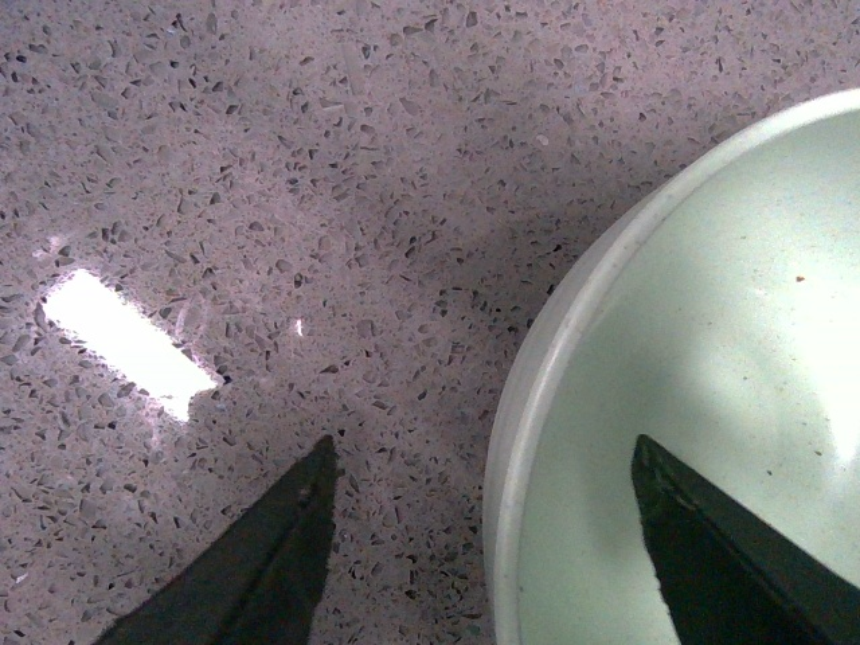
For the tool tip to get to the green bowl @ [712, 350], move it 0.06 m to the right, 0.00 m up and 0.03 m forward.
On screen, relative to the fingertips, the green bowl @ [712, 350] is higher.
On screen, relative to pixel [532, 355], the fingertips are lower.
